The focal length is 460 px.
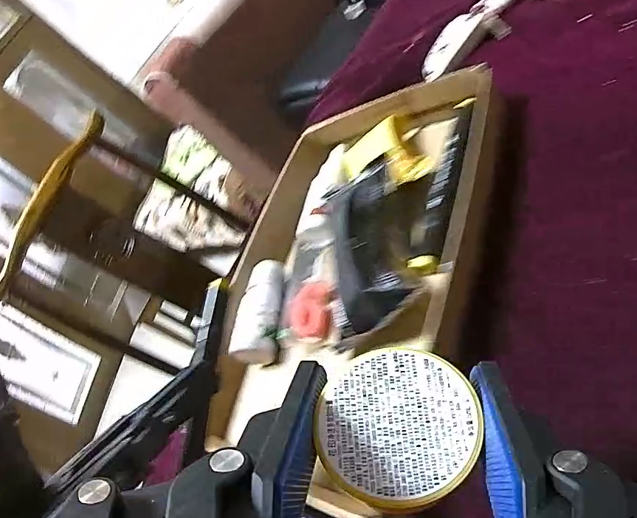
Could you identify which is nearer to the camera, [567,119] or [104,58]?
[567,119]

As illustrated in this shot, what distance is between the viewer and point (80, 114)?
2.726 metres

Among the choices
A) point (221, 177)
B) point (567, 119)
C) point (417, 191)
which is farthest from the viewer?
point (221, 177)

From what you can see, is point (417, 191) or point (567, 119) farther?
point (417, 191)

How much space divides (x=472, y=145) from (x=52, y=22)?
3.485 meters

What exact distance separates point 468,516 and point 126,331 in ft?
10.342

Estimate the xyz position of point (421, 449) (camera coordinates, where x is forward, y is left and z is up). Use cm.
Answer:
(9.3, -2.2, -4.2)

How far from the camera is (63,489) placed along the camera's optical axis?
191 mm

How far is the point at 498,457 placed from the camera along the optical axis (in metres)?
0.082

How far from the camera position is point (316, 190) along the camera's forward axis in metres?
0.367

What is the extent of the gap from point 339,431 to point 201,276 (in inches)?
34.89

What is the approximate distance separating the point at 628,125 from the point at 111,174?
3.181 meters

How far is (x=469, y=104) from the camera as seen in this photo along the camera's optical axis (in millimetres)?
306

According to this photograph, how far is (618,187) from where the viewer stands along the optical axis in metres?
0.205

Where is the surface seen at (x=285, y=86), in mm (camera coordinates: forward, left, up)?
(1385, 119, 546)

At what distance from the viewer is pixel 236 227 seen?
102.9 centimetres

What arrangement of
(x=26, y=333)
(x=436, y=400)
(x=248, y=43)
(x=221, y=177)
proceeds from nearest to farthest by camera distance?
(x=436, y=400) → (x=248, y=43) → (x=221, y=177) → (x=26, y=333)

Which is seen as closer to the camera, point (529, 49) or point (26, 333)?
point (529, 49)

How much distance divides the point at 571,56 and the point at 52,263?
3185 millimetres

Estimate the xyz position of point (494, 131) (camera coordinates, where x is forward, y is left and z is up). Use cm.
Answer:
(28.2, -11.6, 8.7)

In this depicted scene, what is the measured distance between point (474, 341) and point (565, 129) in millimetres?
149

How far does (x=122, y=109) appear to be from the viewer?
2.910 metres

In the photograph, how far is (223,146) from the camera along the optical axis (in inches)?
55.44
